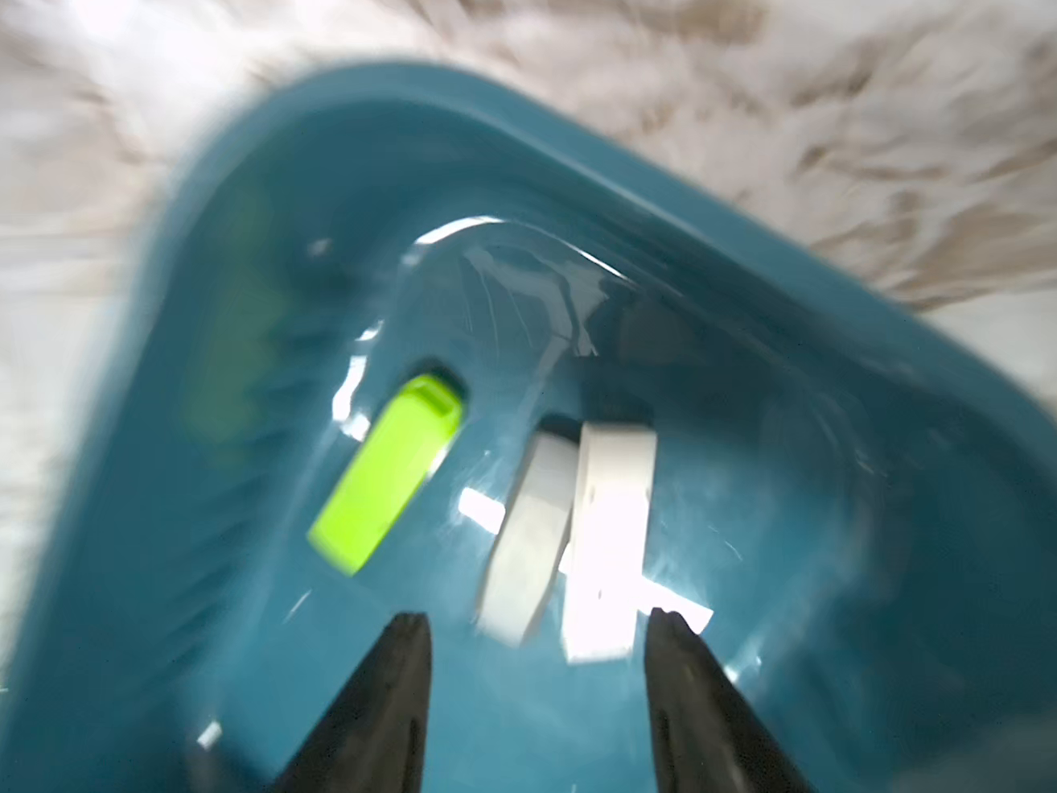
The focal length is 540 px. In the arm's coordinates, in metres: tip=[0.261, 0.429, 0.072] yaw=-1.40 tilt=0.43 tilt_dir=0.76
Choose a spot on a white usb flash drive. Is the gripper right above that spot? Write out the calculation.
White usb flash drive: pixel (608, 544)
Where the gripper would land: (586, 527)
Error right in the picture ≈ 0.005 m
Error up in the picture ≈ -0.004 m
Picture right, in the arm's axes = (cos(yaw), sin(yaw)) = (cos(-1.40), sin(-1.40)) = (0.170, -0.985)
Picture up, in the arm's axes = (-sin(yaw), cos(yaw)) = (0.985, 0.170)
Move = error right × picture right + error up × picture up = 0.005 × (0.170, -0.985) + (-0.004) × (0.985, 0.170) = (-0.003, -0.006) m
New position = tip + move = (0.261, 0.429) + (-0.003, -0.006) = (0.258, 0.423) m
Length of the move = √((-0.003)² + (-0.006)²) = 0.007 m
Lined up (within 0.02 m)? 0.007 < 0.02, so yes
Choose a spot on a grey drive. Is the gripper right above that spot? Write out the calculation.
Grey drive: pixel (527, 530)
Where the gripper would land: (586, 527)
Error right in the picture ≈ -0.016 m
Error up in the picture ≈ -0.004 m
Picture right, in the arm's axes = (cos(yaw), sin(yaw)) = (cos(-1.40), sin(-1.40)) = (0.170, -0.985)
Picture up, in the arm's axes = (-sin(yaw), cos(yaw)) = (0.985, 0.170)
Move = error right × picture right + error up × picture up = -0.016 × (0.170, -0.985) + (-0.004) × (0.985, 0.170) = (-0.007, 0.015) m
New position = tip + move = (0.261, 0.429) + (-0.007, 0.015) = (0.254, 0.444) m
Length of the move = √((-0.007)² + 0.015²) = 0.017 m
Lined up (within 0.02 m)? 0.017 < 0.02, so yes
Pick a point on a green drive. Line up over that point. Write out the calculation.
Green drive: pixel (386, 476)
Where the gripper would land: (586, 527)
Error right in the picture ≈ -0.056 m
Error up in the picture ≈ 0.008 m
Picture right, in the arm's axes = (cos(yaw), sin(yaw)) = (cos(-1.40), sin(-1.40)) = (0.170, -0.985)
Picture up, in the arm's axes = (-sin(yaw), cos(yaw)) = (0.985, 0.170)
Move = error right × picture right + error up × picture up = -0.056 × (0.170, -0.985) + 0.008 × (0.985, 0.170) = (-0.002, 0.057) m
New position = tip + move = (0.261, 0.429) + (-0.002, 0.057) = (0.259, 0.486) m
Length of the move = √((-0.002)² + 0.057²) = 0.057 m
Lined up to begin with (within 0.02 m)? 0.057 ≥ 0.02, so no
